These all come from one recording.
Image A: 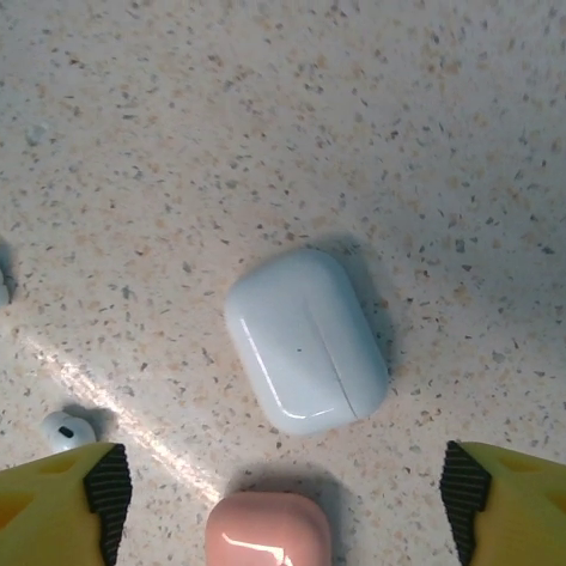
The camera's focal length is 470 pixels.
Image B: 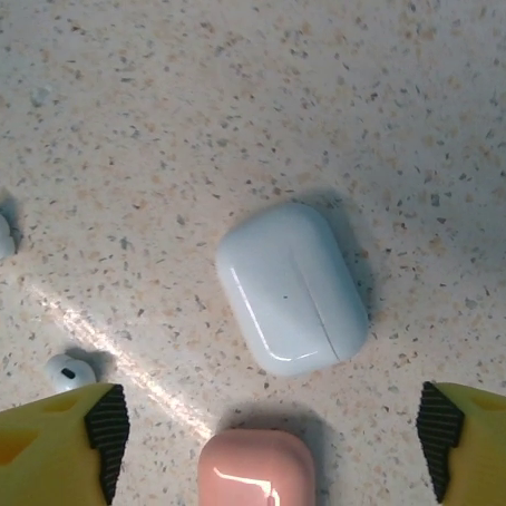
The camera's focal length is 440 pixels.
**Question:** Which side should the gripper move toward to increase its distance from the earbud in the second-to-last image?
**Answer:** Right.

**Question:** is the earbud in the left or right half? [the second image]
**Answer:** Left.

